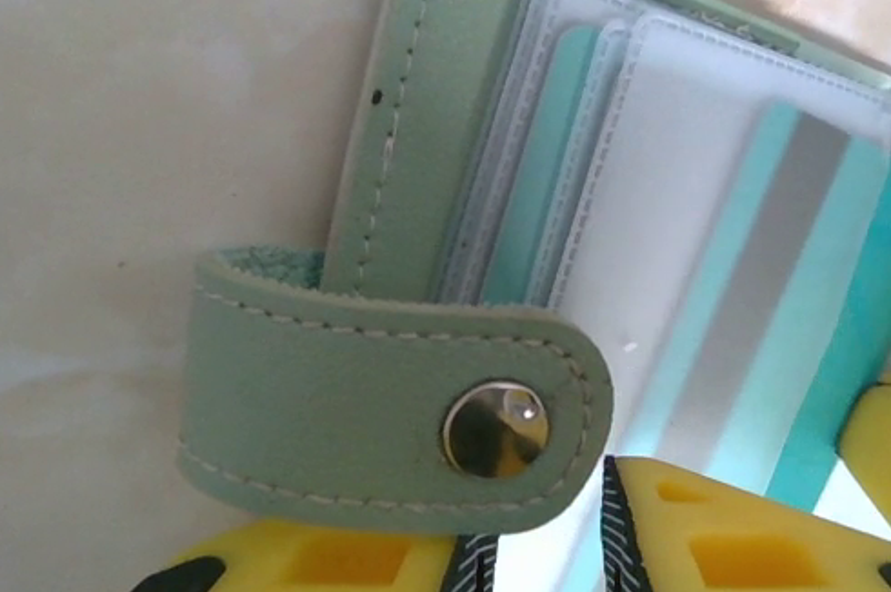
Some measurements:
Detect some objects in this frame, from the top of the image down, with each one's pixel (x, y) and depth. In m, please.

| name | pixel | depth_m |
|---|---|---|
| teal plastic card | [613, 39] | 0.087 |
| teal plastic card | [519, 238] | 0.088 |

